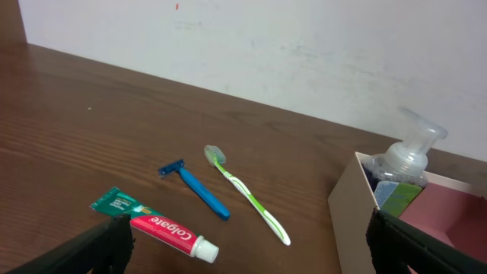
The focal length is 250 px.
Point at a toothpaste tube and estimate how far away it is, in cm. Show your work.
Position in the image: (116, 204)
Edge pixels: (151, 235), (161, 215)
Span in the image = √((161 - 151)² + (235 - 215)²) = 22 px
True span ≈ 2.2 cm
Depth = focal length · true span / span in the image = 250 · 2.2 / 22 = 25.0 cm
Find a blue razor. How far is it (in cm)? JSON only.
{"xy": [176, 167], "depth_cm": 34.6}
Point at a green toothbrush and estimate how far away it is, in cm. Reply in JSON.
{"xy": [217, 159], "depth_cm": 37.9}
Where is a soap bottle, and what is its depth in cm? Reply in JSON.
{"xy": [398, 166], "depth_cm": 28.6}
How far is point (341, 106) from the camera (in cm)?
61.2
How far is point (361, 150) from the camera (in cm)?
54.2
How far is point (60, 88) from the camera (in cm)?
46.9
